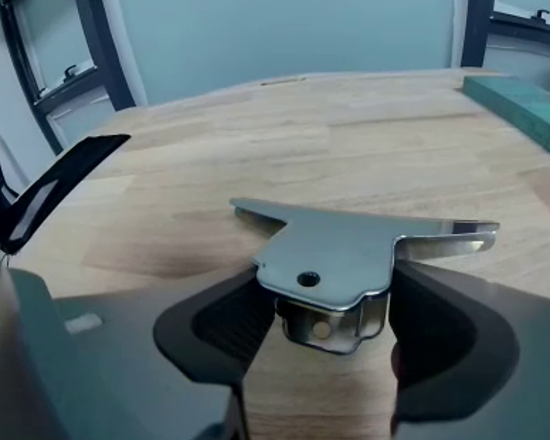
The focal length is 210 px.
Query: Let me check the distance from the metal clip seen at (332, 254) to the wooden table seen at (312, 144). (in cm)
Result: It's about 19.7 cm.
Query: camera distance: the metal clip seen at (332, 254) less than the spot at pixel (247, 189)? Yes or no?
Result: yes
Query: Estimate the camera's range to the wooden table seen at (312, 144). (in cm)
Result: Approximately 26.1 cm.
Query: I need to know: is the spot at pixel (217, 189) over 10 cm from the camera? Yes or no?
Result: yes
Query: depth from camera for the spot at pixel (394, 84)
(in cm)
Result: Looks like 34.6 cm.
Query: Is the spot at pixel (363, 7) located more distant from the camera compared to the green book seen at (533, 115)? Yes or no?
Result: yes
